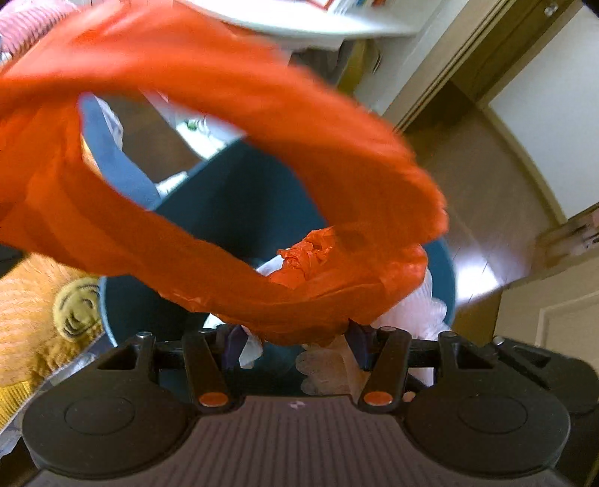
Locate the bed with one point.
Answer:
(26, 322)

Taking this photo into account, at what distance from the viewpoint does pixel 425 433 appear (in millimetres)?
44

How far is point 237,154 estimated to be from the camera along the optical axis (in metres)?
0.202

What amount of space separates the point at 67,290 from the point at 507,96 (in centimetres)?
200.8

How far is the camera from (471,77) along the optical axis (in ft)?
4.073

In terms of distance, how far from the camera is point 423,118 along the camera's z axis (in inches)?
40.75

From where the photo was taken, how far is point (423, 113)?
105.2cm

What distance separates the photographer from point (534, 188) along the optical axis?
1.249 m

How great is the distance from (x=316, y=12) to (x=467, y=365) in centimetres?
55.1

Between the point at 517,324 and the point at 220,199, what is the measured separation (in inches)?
36.53

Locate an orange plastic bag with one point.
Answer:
(232,270)

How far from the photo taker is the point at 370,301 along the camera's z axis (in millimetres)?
111

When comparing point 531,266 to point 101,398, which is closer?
point 101,398

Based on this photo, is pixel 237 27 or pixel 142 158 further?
pixel 142 158

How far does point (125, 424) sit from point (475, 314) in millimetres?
965

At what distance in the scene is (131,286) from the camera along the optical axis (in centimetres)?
16.2

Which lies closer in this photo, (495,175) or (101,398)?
(101,398)

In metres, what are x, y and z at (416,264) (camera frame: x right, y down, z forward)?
(0.047, 0.006, 0.104)

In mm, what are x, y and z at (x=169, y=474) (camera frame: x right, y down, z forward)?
(-23, 40, 34)
